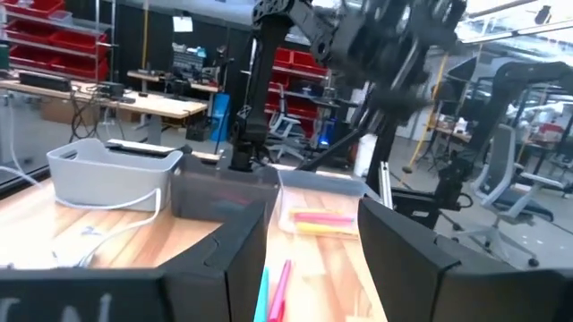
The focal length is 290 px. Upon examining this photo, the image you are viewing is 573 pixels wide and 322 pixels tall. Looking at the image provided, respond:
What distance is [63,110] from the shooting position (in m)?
3.45

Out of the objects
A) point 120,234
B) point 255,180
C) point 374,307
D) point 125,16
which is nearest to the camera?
point 374,307

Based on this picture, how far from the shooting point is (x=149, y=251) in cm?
41.1

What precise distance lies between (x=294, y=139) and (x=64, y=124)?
2.92 metres

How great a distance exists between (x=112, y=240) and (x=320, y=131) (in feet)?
12.82

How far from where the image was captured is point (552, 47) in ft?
12.94

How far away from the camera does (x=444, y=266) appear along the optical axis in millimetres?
60

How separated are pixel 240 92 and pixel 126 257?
4622mm

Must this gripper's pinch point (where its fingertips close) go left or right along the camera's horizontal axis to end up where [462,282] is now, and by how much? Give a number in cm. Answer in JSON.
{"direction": "right", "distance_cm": 2.2}

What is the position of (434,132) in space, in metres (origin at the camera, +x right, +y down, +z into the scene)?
(2.302, -0.486, 4.552)

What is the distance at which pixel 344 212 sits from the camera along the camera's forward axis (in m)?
0.67

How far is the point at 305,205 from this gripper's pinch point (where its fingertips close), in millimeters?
566

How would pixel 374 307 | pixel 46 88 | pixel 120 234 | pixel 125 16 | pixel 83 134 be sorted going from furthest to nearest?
pixel 125 16 → pixel 83 134 → pixel 46 88 → pixel 120 234 → pixel 374 307

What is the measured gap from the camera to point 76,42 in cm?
411.4

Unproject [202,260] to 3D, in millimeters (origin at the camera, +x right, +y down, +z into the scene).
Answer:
(-19, 21, 63)

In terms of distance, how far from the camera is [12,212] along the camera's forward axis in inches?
17.21

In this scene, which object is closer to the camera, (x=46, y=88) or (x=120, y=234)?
(x=120, y=234)

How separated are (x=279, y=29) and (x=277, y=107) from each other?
3727 mm

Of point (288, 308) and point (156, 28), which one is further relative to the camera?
point (156, 28)

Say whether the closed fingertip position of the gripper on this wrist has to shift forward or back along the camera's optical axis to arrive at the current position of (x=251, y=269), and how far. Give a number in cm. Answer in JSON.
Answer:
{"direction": "back", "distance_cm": 3.1}

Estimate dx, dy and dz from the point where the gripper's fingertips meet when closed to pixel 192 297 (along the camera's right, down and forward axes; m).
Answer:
(-0.024, 0.001, -0.067)

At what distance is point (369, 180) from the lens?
2.612ft

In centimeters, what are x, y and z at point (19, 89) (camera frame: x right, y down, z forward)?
(-168.4, -46.1, 179.3)

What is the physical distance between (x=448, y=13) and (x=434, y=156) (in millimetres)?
4740

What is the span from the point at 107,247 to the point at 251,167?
39.3 cm

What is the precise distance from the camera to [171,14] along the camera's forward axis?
449.6 centimetres

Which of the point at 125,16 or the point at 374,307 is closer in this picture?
the point at 374,307
